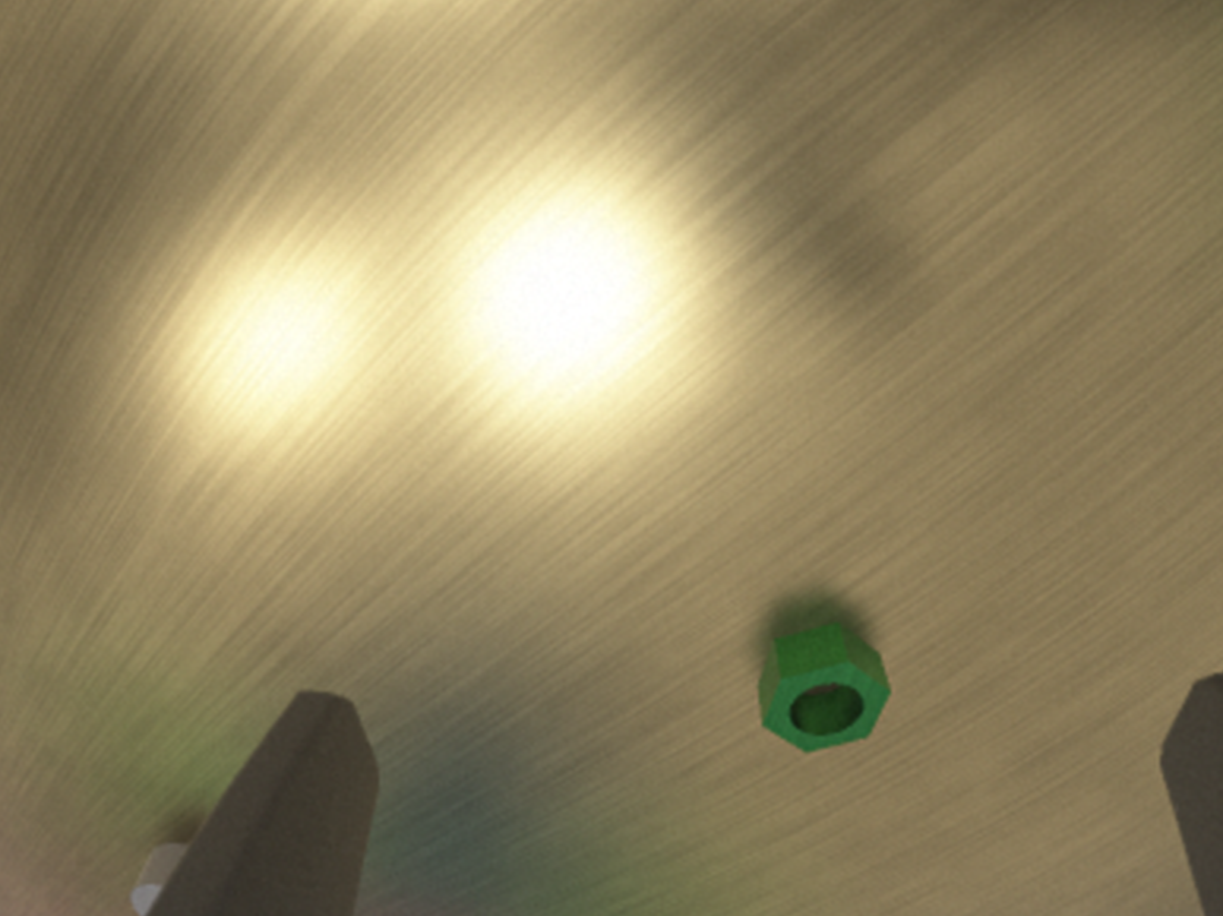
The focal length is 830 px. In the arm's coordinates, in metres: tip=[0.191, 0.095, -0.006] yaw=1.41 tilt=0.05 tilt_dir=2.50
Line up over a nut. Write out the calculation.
Nut: at (823, 709)
Spot straight below the gripper: (741, 421)
Error right in the picture ≈ 0.021 m
Error up in the picture ≈ -0.072 m
Picture right, in the arm's axes = (cos(yaw), sin(yaw)) = (cos(1.41), sin(1.41)) = (0.160, 0.987)
Picture up, in the arm's axes = (-sin(yaw), cos(yaw)) = (-0.987, 0.160)
Move = error right × picture right + error up × picture up = 0.021 × (0.160, 0.987) + (-0.072) × (-0.987, 0.160) = (0.074, 0.009) m
Target = tip + move = (0.191, 0.095) + (0.074, 0.009) = (0.265, 0.104) m
Length of the move = √(0.074² + 0.009²) = 0.075 m
Lined up before moving (within 0.02 m)? 0.075 ≥ 0.02, so no
